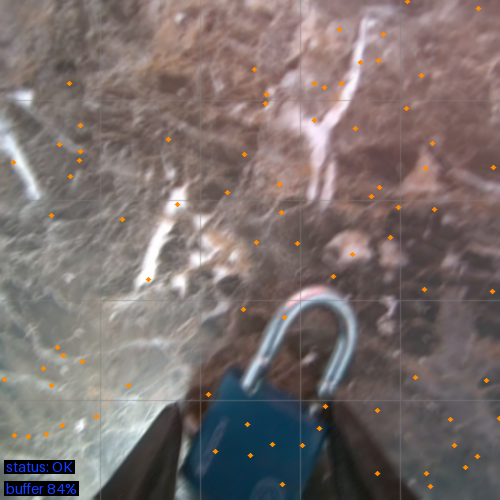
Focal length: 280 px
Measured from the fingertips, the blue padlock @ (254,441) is 1 cm away.
